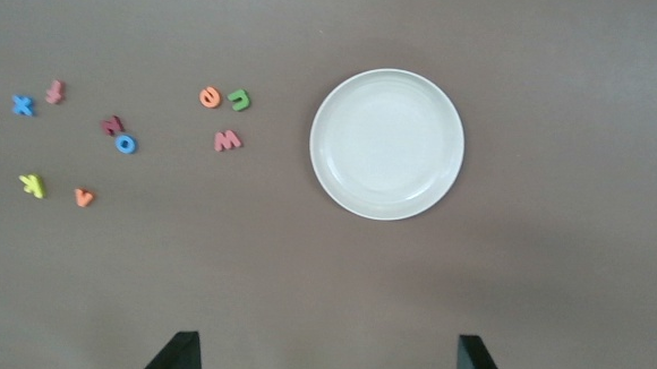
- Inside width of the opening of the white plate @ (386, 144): 187 mm
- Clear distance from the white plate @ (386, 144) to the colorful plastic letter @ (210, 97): 128 mm
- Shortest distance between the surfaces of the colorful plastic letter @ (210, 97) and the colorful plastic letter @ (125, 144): 112 mm
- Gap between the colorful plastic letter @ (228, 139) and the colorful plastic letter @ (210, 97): 34 mm
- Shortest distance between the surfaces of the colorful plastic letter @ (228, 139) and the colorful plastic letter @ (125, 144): 112 mm
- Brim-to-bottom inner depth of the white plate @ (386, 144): 17 mm
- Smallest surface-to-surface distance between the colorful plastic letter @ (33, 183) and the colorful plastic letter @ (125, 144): 129 mm
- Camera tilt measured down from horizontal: 75°
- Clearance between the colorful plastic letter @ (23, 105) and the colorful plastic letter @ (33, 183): 82 mm
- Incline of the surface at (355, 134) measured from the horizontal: 2°
